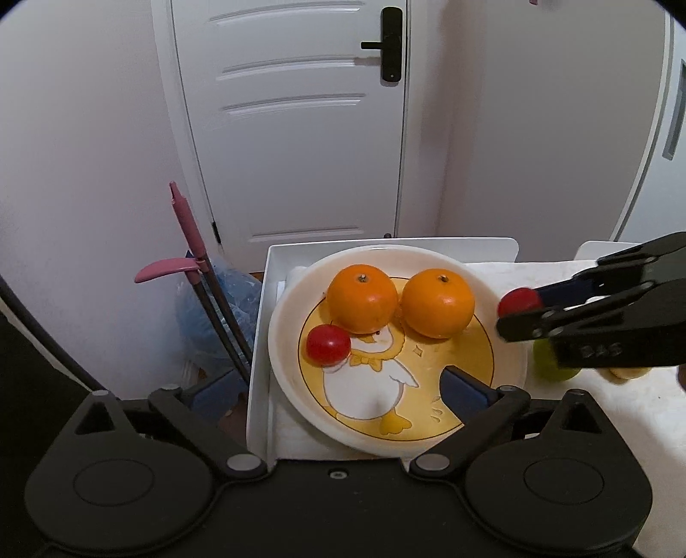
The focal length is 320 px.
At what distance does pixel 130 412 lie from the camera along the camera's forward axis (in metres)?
0.080

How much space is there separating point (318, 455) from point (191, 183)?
118.0 cm

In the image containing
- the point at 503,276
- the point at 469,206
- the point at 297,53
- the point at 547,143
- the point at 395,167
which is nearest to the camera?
the point at 503,276

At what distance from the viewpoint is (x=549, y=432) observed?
0.064 metres

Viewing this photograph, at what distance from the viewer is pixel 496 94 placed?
685 mm

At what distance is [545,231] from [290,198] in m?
0.914

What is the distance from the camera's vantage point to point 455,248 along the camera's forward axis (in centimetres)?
31.9

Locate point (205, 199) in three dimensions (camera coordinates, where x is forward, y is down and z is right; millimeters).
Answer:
(1148, -391, -529)

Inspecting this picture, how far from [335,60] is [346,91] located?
11.9 centimetres

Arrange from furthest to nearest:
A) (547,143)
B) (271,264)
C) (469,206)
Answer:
(469,206)
(547,143)
(271,264)

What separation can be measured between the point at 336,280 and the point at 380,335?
60 millimetres

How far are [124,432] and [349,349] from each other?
0.191m

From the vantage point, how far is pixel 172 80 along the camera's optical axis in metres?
0.785

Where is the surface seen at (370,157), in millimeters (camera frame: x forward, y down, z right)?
(1099, -519, 113)

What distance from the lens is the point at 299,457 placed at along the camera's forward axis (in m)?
0.197

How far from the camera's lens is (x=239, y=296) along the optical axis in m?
0.827

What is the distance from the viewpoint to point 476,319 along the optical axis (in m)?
0.274

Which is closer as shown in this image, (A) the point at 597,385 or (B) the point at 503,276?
(A) the point at 597,385

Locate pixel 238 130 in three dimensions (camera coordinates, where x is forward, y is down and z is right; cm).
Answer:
(97.5, -59.0, -35.4)

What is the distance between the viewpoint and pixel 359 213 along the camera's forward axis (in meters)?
1.276

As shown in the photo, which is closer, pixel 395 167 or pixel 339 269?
pixel 339 269

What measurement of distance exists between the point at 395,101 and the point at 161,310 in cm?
103.8

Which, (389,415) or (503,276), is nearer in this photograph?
(389,415)
